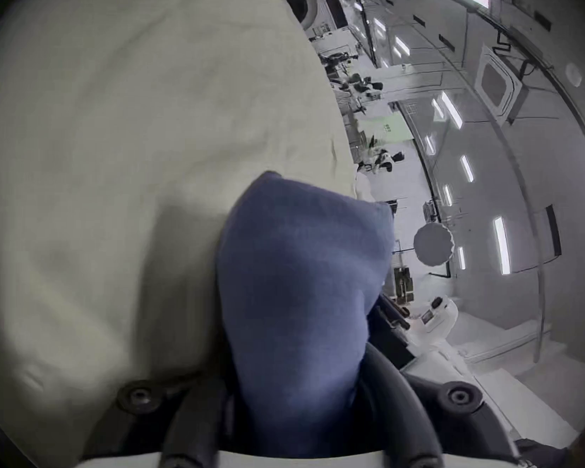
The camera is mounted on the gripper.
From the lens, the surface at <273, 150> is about 0.152 metres away.
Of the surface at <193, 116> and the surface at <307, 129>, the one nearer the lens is the surface at <193, 116>.
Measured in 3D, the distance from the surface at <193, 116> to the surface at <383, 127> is 5.786 metres.
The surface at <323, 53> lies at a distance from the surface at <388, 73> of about 2.314 metres.
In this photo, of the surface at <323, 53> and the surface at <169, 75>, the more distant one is the surface at <323, 53>.
